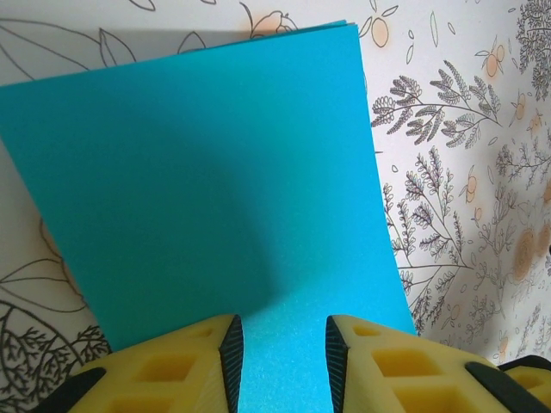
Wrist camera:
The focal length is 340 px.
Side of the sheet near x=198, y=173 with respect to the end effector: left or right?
Left.
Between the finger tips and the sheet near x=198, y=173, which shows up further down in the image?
The finger tips.
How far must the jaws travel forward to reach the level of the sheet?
0.007 metres.
